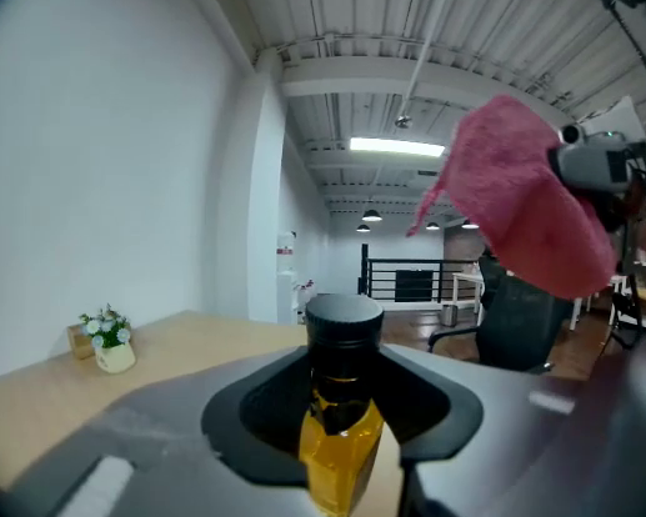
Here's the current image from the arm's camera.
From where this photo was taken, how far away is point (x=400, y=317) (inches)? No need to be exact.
115

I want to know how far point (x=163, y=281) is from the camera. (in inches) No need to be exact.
31

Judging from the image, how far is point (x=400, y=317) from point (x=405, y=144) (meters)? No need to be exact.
2.58

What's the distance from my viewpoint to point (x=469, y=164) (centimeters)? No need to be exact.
8

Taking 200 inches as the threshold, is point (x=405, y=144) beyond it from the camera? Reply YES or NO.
NO

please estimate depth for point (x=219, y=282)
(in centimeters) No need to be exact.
120

